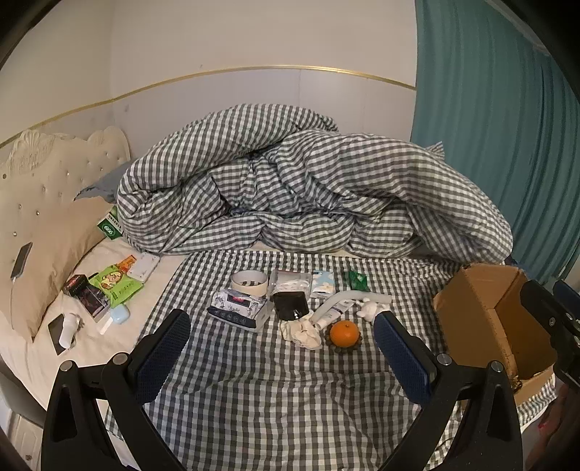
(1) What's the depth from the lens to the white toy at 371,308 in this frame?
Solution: Looks like 43.1cm.
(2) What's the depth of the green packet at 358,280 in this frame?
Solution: Looks like 49.0cm.
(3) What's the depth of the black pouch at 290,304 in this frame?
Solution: Looks like 43.2cm.
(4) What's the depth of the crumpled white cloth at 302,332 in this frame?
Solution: Looks like 39.1cm.
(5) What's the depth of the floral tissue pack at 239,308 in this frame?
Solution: Looks like 42.8cm.
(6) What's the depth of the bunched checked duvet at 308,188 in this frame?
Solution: Looks like 50.6cm.
